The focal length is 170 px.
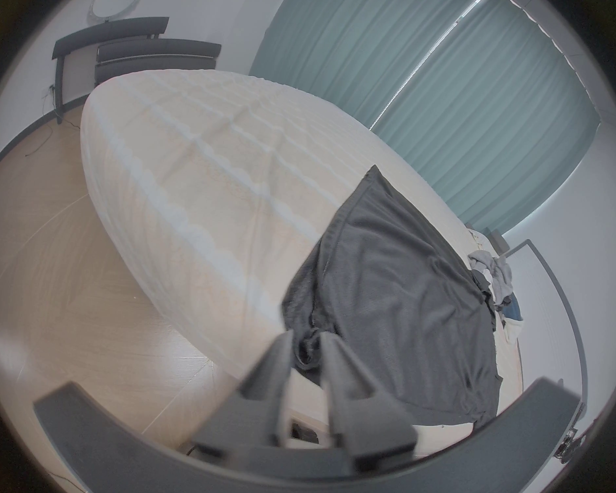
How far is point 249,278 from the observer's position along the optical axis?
112mm

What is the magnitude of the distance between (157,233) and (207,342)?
9.4cm

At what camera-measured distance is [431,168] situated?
4.136 ft

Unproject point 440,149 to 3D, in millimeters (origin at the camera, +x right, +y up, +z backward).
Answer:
(1161, 851, -1130)

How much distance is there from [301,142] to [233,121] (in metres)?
0.119

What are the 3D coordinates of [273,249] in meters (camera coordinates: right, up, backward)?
(-0.027, -0.002, -0.130)

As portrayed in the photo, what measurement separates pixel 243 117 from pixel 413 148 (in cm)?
160.6

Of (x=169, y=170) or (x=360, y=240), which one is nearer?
(x=169, y=170)

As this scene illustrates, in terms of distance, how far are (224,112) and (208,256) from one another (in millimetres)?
253

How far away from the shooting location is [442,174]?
1.238 m

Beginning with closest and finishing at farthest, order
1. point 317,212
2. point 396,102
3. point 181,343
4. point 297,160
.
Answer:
point 317,212
point 297,160
point 181,343
point 396,102

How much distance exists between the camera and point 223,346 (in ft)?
0.353

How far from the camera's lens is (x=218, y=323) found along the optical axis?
102 mm

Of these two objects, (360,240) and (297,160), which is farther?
(297,160)

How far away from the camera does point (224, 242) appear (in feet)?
0.379

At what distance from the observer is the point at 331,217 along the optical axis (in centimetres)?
18.7

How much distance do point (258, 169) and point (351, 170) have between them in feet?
0.670

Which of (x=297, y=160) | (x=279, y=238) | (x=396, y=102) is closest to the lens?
(x=279, y=238)

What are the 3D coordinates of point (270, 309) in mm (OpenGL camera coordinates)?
(-25, -42, -108)

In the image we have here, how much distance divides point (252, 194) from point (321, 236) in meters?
0.075

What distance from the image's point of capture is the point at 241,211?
0.438ft

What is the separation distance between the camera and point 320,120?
1.492 feet
